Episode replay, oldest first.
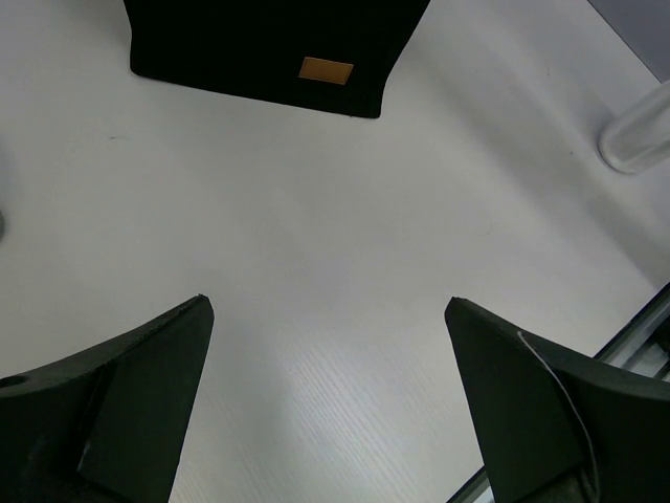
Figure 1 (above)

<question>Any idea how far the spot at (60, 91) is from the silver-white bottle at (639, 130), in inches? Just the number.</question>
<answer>24.0</answer>
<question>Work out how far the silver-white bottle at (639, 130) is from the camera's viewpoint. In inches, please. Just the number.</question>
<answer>18.2</answer>
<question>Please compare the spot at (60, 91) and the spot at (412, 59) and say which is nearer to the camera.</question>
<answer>spot at (60, 91)</answer>
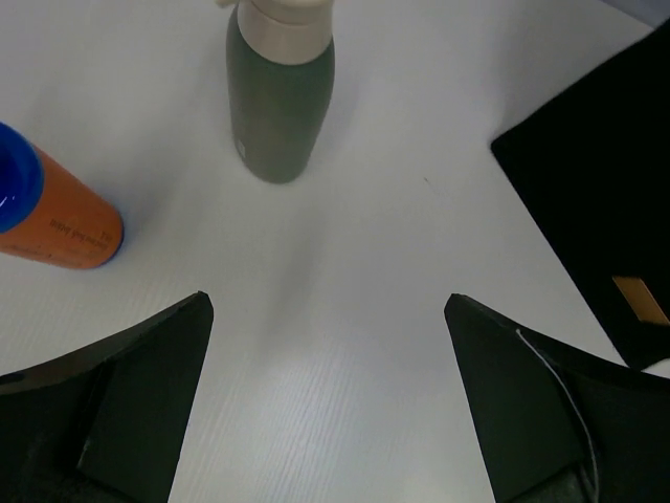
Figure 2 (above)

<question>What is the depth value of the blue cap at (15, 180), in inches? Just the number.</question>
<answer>6.8</answer>
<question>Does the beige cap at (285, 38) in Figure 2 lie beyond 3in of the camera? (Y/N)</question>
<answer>Y</answer>
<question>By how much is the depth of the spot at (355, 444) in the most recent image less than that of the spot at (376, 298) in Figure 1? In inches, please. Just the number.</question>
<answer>2.5</answer>
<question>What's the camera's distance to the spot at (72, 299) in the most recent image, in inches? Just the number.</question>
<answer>11.4</answer>
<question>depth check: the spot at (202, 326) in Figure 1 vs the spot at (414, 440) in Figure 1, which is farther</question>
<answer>spot at (414, 440) in Figure 1</answer>
